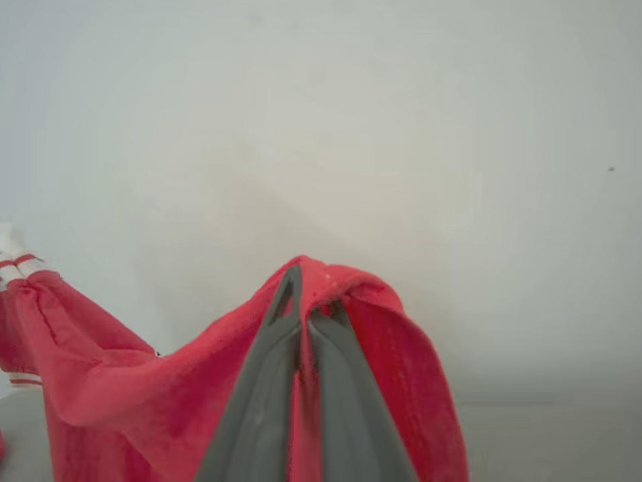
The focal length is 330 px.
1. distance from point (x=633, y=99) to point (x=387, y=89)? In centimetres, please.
23.0 cm
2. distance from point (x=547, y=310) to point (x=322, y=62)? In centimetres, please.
38.7 cm
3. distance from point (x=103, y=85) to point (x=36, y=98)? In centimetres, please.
12.6 cm
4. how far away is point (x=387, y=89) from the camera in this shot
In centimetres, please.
35.1 cm
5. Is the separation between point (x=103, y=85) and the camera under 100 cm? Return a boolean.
true
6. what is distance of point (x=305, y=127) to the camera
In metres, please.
0.385 m
